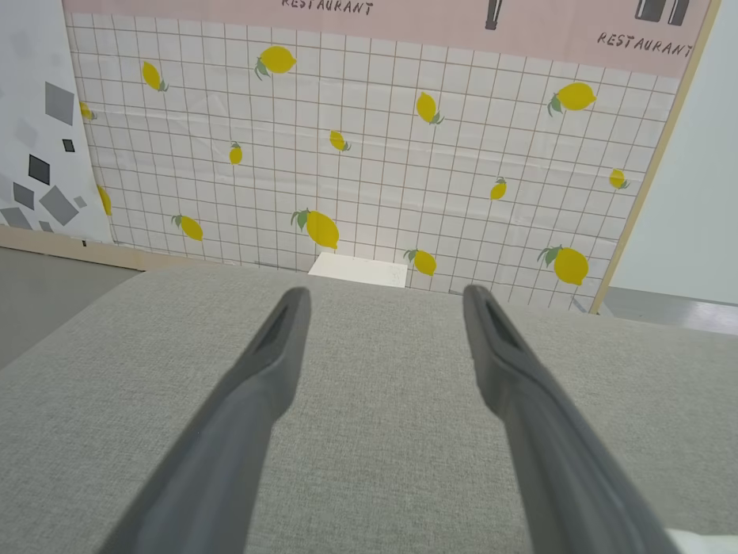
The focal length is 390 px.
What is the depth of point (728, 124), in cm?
82.7
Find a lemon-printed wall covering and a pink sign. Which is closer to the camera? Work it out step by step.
Lemon-printed wall covering: at (440, 159), depth: about 80.1 cm
Pink sign: at (620, 34), depth: about 66.0 cm
Compare the depths: 66.0 < 80.1
Closer: pink sign
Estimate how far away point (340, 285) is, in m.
0.42
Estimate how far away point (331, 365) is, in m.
0.30
